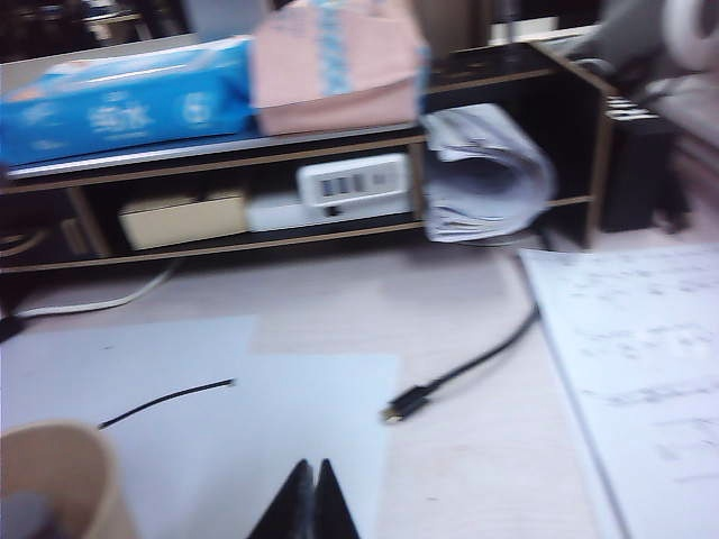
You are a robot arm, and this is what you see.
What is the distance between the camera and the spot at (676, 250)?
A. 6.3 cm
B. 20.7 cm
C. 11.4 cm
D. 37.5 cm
D.
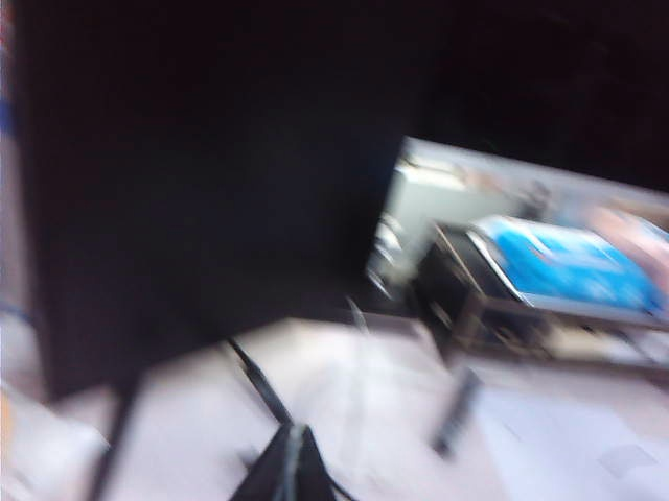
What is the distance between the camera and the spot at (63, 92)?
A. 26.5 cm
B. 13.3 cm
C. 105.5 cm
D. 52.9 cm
A.
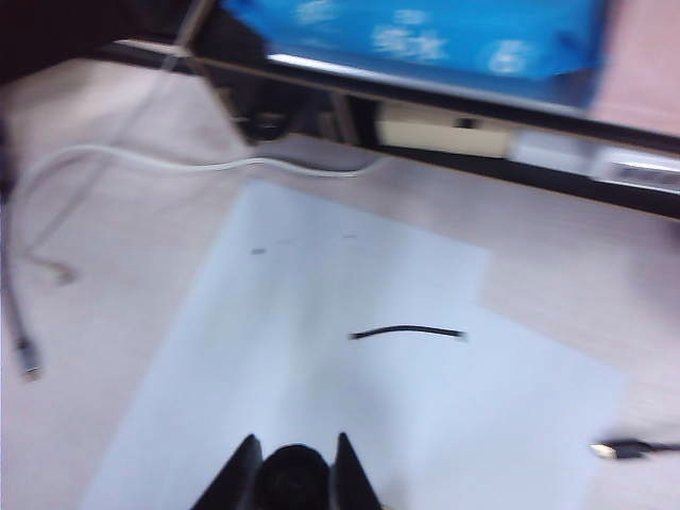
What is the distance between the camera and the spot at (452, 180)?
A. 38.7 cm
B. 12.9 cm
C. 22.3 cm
A.
